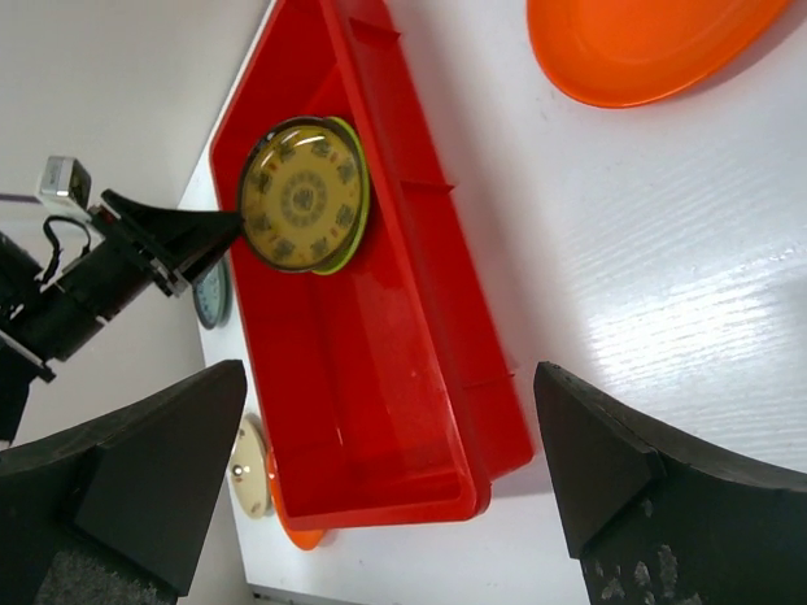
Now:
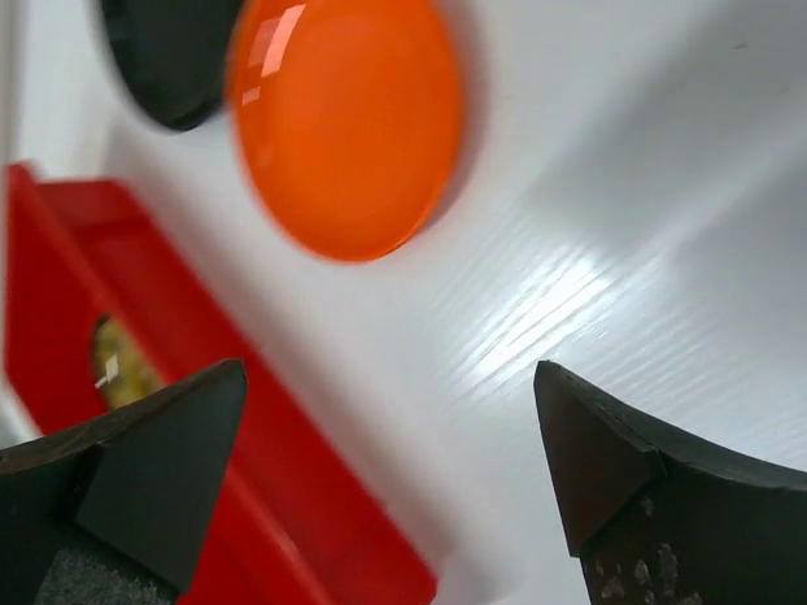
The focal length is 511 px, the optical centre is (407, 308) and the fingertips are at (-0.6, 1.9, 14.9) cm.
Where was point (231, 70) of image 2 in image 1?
out of view
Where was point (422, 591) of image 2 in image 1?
[519, 453]
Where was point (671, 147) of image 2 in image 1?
out of view
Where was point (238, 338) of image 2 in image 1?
[439, 170]
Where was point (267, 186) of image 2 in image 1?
[538, 20]
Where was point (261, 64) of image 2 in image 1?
out of view
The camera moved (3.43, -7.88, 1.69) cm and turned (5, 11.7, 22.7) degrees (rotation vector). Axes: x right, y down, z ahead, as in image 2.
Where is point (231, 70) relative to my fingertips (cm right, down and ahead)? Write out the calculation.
In image 1: out of view, so can't triangulate
Depth ≈ 28.6 cm
Right of the camera = (x − centre x) × depth ÷ focal length = (231 − 407) × 28.6 ÷ 511 = -9.9 cm
Down from the camera = (y − centre y) × depth ÷ focal length = (70 − 308) × 28.6 ÷ 511 = -13.3 cm
From the fingertips = (right, down, depth) − fingertips = (-9.9, -13.3, 28.6) − (-0.6, 1.9, 14.9) = (-9.3, -15.2, 13.7) cm
Between the fingers? no
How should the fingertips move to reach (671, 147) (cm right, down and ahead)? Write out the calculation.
In image 1: out of view, so can't triangulate
Depth ≈ 18.6 cm
Right of the camera = (x − centre x) × depth ÷ focal length = (671 − 407) × 18.6 ÷ 511 = 9.6 cm
Down from the camera = (y − centre y) × depth ÷ focal length = (147 − 308) × 18.6 ÷ 511 = -5.9 cm
From the fingertips = (right, down, depth) − fingertips = (9.6, -5.9, 18.6) − (-0.6, 1.9, 14.9) = (10.2, -7.8, 3.7) cm
Between the fingers? no
